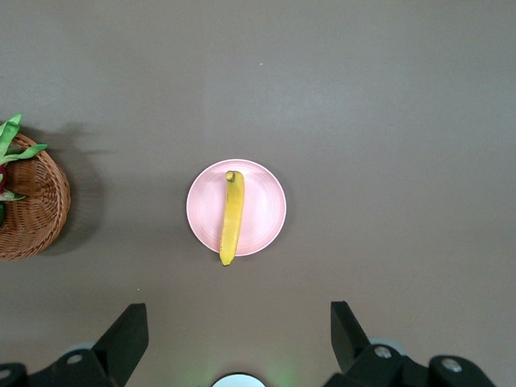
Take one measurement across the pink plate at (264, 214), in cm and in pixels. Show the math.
Physical span ≈ 19.6 cm
Edges: (188, 197), (285, 216)
Span in pixels = sqrt((285 - 188)^2 + (216 - 197)^2) = 99 px
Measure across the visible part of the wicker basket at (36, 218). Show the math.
Physical span ≈ 19.7 cm
Edges: (30, 256), (42, 151)
Span in pixels = sqrt((42 - 30)^2 + (256 - 151)^2) = 106 px
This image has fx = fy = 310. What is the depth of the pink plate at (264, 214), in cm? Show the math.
Depth = focal length * physical span / span in pixels = 310 * 19.6 / 99 = 61.4 cm
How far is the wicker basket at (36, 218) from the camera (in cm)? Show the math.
Depth = focal length * physical span / span in pixels = 310 * 19.7 / 106 = 57.6 cm
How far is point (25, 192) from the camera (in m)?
0.60
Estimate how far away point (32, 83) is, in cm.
58.2
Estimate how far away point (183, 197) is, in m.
0.63
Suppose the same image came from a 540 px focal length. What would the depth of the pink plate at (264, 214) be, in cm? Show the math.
Depth = focal length * physical span / span in pixels = 540 * 19.6 / 99 = 106.9 cm
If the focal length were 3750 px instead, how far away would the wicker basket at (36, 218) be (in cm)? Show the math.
Depth = focal length * physical span / span in pixels = 3750 * 19.7 / 106 = 696.9 cm
